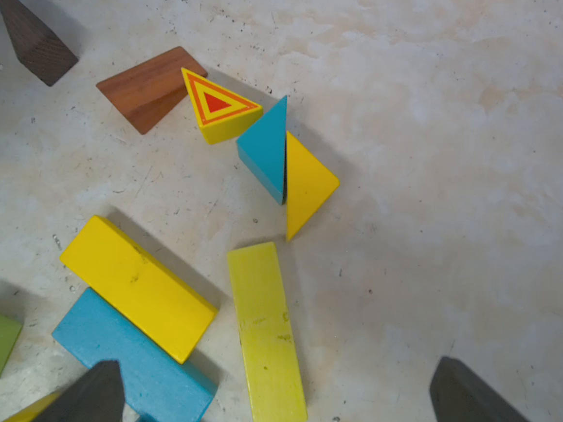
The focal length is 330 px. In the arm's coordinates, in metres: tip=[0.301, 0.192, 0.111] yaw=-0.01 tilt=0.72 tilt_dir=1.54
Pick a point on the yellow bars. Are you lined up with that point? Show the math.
Yellow bars: at (137, 288)
Where the gripper would land if lowered vertically: (279, 324)
Error right in the picture ~ -0.078 m
Error up in the picture ~ 0.017 m
Picture right, in the arm's axes = (cos(yaw), sin(yaw)) = (cos(-0.01), sin(-0.01)) = (1.000, -0.010)
Picture up, in the arm's axes = (-sin(yaw), cos(yaw)) = (0.010, 1.000)
Move = error right * picture right + error up * picture up = -0.078 * (1.000, -0.010) + 0.017 * (0.010, 1.000) = (-0.078, 0.018) m
Goal = tip + move = (0.301, 0.192) + (-0.078, 0.018) = (0.223, 0.210) m
Distance to move = sqrt((-0.078)**2 + 0.018**2) = 0.080 m
Lined up (within 0.02 m)? 0.080 >= 0.02, so no
